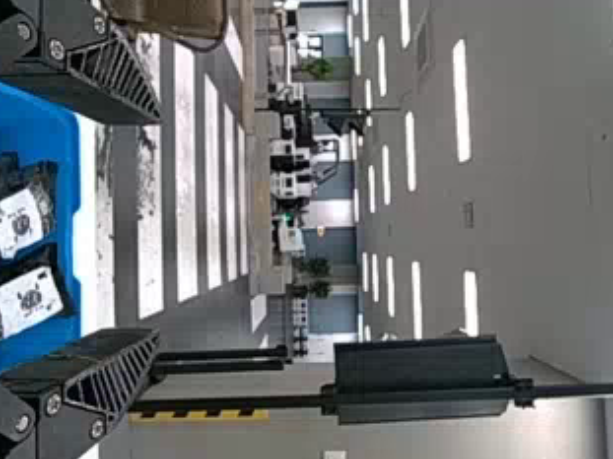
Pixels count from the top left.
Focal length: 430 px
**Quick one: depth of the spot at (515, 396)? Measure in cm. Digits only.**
164.2

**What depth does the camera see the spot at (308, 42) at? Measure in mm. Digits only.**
8968

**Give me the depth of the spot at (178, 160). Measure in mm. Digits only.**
3516

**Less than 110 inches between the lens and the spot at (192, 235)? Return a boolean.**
False

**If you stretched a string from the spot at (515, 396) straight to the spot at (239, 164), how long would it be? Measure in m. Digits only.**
5.007

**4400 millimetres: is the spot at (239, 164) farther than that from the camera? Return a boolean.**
True

